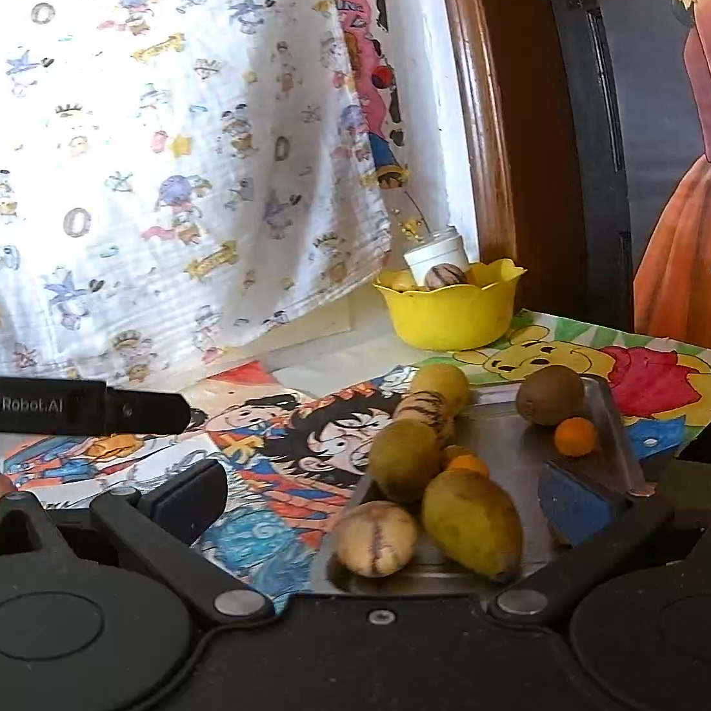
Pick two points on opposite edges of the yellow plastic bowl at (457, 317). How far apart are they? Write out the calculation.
Real size: about 16.8 cm
Edges: (389, 314), (513, 301)
Size in the image = sqrt((513 - 389)^2 + (314 - 301)^2) = 125 px
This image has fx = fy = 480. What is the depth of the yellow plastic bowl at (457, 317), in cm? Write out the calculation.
Depth = focal length * real size / size in the image = 480 * 16.8 / 125 = 64.5 cm
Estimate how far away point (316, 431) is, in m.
0.480
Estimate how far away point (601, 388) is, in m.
0.416
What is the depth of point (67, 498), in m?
0.362
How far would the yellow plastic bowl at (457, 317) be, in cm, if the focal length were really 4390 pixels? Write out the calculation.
Depth = focal length * real size / size in the image = 4390 * 16.8 / 125 = 590.0 cm
